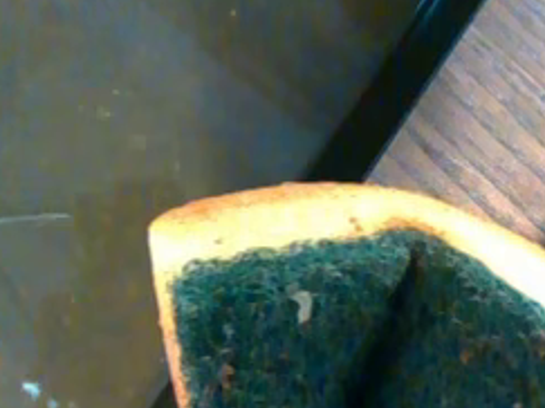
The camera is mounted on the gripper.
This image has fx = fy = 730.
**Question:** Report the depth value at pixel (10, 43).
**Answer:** 21.6 cm.

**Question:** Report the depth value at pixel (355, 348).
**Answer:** 7.3 cm.

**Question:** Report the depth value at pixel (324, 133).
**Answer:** 23.2 cm.

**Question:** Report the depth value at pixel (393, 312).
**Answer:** 7.3 cm.

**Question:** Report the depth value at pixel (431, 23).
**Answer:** 23.3 cm.

